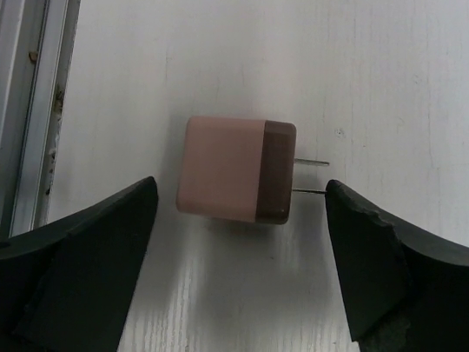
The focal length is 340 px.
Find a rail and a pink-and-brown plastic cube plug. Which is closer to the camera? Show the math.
Rail: pixel (29, 82), depth ~ 17.2 cm
Pink-and-brown plastic cube plug: pixel (236, 169), depth ~ 13.1 cm
Compare the depths: 13.1 < 17.2
Answer: pink-and-brown plastic cube plug
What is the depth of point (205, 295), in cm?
14.8
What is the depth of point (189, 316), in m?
0.146
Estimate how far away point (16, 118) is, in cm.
16.8
